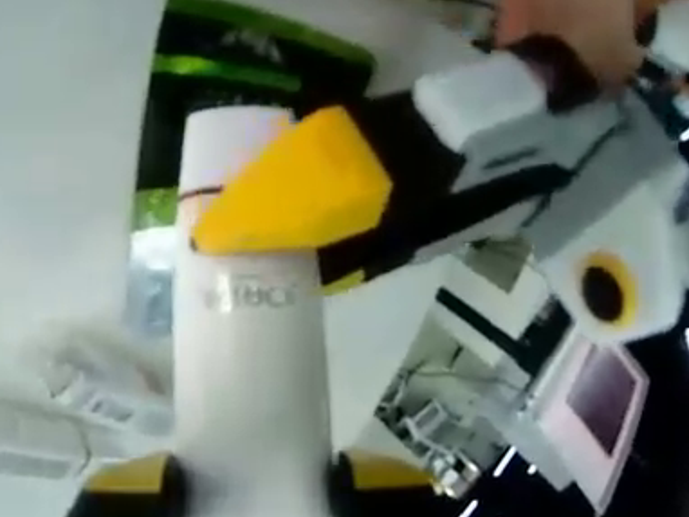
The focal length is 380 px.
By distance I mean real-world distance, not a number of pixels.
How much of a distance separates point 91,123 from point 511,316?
6.172 ft

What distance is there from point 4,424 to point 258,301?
0.142 m

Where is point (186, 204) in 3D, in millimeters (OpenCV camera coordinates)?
(-45, -17, 102)

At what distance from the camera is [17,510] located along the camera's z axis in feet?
0.457

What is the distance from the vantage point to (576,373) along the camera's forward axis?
1.792 ft

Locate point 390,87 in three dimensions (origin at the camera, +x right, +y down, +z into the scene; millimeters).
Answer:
(32, -102, 209)

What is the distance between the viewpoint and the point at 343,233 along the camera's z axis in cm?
9.7

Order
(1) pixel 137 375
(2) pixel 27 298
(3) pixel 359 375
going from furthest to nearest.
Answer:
(3) pixel 359 375
(1) pixel 137 375
(2) pixel 27 298

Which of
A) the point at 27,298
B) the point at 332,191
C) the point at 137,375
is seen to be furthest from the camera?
the point at 137,375

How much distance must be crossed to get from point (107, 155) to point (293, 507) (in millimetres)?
132

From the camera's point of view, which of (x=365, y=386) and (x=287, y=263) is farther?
(x=365, y=386)

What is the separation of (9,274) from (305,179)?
0.118m

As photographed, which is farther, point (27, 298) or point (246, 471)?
point (27, 298)

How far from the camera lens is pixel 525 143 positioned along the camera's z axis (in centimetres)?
9.2

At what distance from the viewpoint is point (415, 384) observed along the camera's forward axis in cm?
328.4

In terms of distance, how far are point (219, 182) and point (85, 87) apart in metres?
0.061

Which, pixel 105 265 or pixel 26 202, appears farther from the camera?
pixel 105 265

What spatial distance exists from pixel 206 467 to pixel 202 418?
0.048 ft

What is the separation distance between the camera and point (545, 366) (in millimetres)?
441

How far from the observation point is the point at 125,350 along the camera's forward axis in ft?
0.527

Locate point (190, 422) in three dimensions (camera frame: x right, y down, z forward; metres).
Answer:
(-0.041, 0.045, 0.090)

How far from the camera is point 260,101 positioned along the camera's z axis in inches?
5.82

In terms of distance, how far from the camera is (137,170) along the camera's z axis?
12.3 cm
